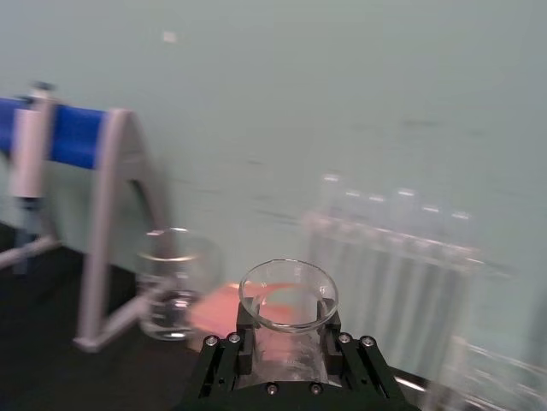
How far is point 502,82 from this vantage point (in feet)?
0.938

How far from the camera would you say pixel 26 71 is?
21.81 inches

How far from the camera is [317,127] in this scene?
369mm

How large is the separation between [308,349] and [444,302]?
27.0cm

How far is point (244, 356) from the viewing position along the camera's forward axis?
13.8cm

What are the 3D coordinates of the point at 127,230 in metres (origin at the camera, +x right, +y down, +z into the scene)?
(-0.235, 0.041, 0.549)

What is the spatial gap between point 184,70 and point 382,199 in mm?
289

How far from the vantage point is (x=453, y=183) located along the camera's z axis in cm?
32.4

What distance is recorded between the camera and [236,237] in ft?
1.507

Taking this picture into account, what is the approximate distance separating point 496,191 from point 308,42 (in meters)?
0.235

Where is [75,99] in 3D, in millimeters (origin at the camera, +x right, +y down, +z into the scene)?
(-307, -166, 523)

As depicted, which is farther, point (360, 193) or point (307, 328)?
point (360, 193)

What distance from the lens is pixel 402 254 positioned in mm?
360

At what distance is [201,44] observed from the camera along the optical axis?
1.324ft

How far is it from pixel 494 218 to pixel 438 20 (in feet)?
0.620

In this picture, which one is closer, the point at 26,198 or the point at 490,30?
the point at 490,30

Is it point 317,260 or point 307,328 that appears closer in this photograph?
point 307,328
